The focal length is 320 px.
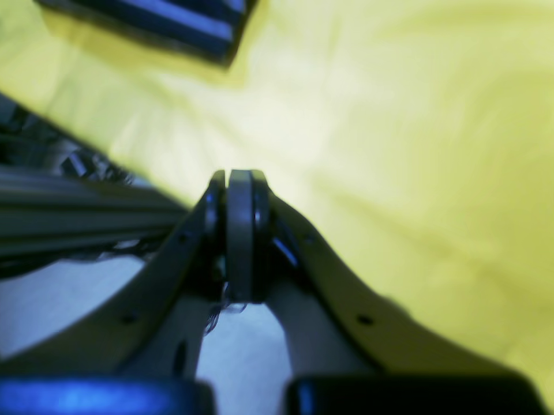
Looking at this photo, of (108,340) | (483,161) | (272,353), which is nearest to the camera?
(108,340)

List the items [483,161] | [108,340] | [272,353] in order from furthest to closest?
[272,353]
[483,161]
[108,340]

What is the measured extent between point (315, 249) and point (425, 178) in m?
0.177

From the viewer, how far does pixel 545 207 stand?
0.733 feet

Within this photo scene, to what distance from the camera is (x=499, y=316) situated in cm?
22.3

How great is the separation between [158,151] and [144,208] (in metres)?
0.139

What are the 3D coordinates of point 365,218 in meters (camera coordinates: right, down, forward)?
(0.062, 0.008, 0.236)

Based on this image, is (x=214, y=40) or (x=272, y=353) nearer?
(x=214, y=40)

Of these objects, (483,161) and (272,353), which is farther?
(272,353)

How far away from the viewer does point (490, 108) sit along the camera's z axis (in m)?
0.230

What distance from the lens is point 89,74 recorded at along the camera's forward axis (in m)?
0.265

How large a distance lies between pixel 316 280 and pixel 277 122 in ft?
0.634

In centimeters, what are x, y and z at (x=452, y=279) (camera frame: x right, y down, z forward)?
(11.8, 4.9, 22.8)

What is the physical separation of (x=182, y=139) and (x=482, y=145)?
8.55 inches

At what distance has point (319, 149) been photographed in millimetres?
241

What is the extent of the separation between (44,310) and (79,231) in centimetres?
100.7

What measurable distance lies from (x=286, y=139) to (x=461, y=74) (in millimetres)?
128

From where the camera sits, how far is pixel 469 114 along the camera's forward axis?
0.231m

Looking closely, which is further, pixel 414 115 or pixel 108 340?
pixel 414 115

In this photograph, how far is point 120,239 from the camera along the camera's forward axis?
0.347m

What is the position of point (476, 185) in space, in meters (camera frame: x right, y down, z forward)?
(0.133, -0.015, 0.228)

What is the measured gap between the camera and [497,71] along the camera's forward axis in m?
0.231

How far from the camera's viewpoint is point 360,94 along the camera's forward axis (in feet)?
0.785
